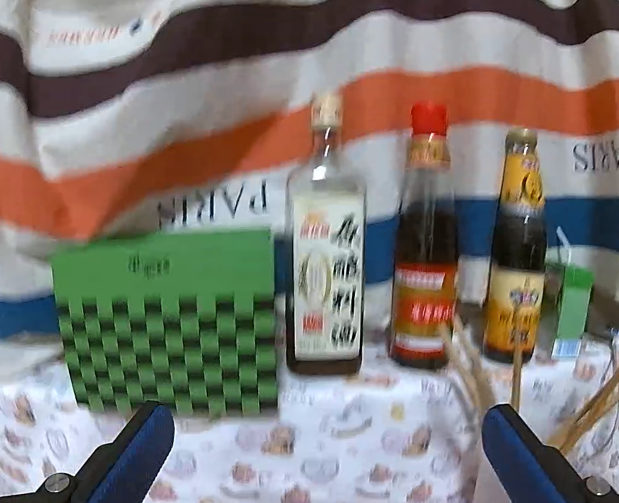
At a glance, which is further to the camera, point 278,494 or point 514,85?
point 514,85

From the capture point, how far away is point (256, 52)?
1.050 feet

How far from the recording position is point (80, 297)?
231mm

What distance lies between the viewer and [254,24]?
304mm

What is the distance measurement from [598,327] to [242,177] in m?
0.500

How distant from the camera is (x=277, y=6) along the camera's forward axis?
0.319 metres

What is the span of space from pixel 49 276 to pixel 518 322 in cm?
47.1

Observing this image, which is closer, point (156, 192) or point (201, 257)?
point (201, 257)

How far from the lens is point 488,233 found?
34.5cm

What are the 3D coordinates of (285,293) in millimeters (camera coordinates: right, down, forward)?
(-21, 37, 321)

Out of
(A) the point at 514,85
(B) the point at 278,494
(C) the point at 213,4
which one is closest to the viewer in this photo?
(C) the point at 213,4

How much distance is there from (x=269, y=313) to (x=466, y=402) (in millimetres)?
208

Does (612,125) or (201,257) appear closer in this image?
(201,257)

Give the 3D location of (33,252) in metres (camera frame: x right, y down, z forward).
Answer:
(-0.269, -0.008, 0.284)

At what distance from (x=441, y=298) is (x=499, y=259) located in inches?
3.23

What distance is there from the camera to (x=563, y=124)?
34.9 centimetres

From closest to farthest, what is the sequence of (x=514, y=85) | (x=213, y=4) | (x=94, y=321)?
(x=94, y=321)
(x=213, y=4)
(x=514, y=85)

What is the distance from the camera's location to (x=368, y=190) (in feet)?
1.101

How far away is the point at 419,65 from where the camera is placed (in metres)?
0.349

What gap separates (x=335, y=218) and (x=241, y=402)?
0.537ft

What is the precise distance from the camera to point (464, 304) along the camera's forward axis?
16.63 inches

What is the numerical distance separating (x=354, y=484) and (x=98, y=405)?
245 millimetres

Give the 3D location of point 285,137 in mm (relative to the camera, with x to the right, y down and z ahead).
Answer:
(-26, -122, 381)
